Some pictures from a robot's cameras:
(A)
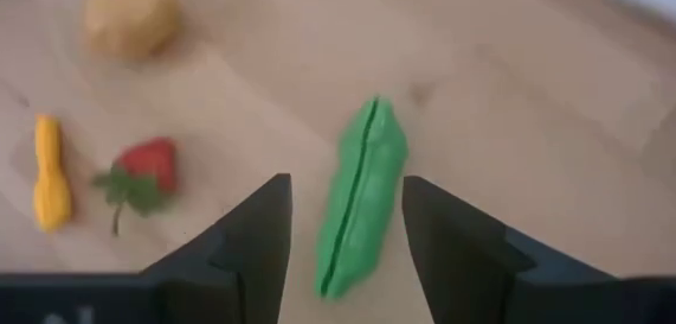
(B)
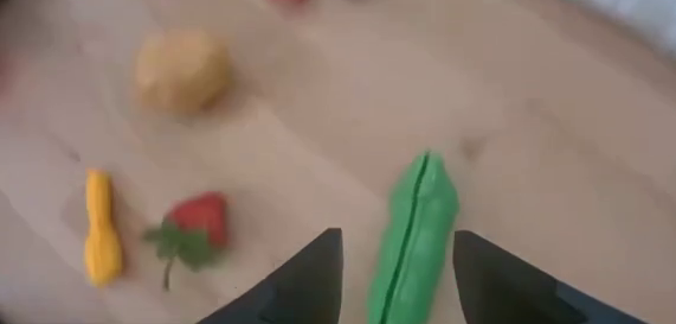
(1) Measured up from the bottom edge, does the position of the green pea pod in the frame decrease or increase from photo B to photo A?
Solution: increase
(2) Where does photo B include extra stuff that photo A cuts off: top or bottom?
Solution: top
